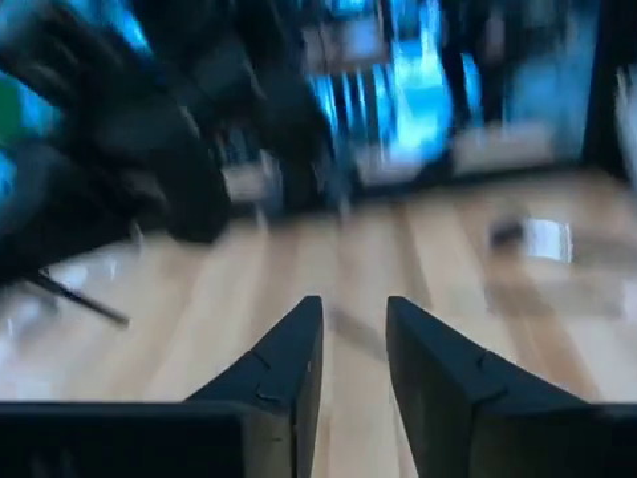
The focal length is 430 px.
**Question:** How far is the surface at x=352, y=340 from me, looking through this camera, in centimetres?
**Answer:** The camera is 35.3 cm from the surface at x=352, y=340.

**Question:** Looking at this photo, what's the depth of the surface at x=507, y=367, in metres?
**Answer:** I'd estimate 0.069 m.

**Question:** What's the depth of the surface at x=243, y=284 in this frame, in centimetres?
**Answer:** It's 45.3 cm away.

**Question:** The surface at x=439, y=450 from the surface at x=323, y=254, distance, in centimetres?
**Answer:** My estimate is 40.2 cm.

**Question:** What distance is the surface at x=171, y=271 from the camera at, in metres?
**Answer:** I'd estimate 0.503 m.

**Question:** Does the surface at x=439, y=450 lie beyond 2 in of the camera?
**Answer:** yes

